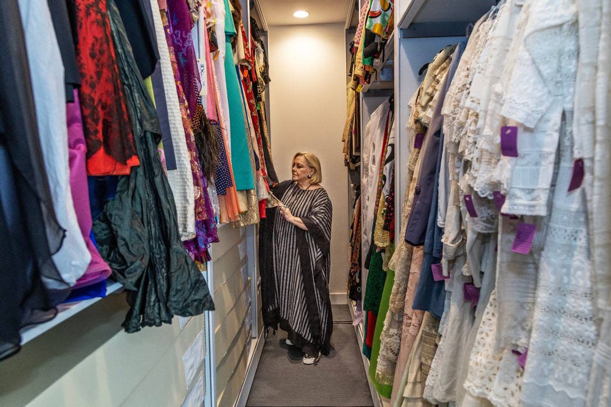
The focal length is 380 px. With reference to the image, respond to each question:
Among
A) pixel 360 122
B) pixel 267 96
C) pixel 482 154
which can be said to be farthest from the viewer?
pixel 267 96

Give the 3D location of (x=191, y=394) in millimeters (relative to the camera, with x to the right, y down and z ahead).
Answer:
(-351, 590, 1185)

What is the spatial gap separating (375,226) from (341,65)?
6.67 ft

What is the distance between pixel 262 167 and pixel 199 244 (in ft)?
3.55

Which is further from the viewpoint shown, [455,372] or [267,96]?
[267,96]

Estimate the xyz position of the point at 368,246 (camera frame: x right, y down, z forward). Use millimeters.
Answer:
(380, 257, 2318)

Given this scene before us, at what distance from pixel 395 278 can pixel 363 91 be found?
1.49 meters

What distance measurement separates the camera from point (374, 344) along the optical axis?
166 cm

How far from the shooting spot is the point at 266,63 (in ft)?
9.15

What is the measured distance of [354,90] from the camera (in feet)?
9.27

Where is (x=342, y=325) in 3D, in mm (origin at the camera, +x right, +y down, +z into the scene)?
(298, 975, 3074)

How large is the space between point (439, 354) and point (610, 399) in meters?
0.49

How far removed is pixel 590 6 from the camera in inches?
23.1

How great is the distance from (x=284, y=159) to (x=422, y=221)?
7.92ft

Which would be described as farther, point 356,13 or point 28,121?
point 356,13

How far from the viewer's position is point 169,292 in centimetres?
64

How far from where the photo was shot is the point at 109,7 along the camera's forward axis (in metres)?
0.60

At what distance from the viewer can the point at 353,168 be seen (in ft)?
10.2

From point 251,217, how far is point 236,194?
0.28m

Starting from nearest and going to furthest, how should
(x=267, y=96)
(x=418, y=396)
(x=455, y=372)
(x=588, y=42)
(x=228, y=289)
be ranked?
1. (x=588, y=42)
2. (x=455, y=372)
3. (x=418, y=396)
4. (x=228, y=289)
5. (x=267, y=96)

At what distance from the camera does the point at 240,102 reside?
1.49m

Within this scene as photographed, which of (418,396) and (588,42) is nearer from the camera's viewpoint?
(588,42)

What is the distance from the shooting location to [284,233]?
8.27 ft
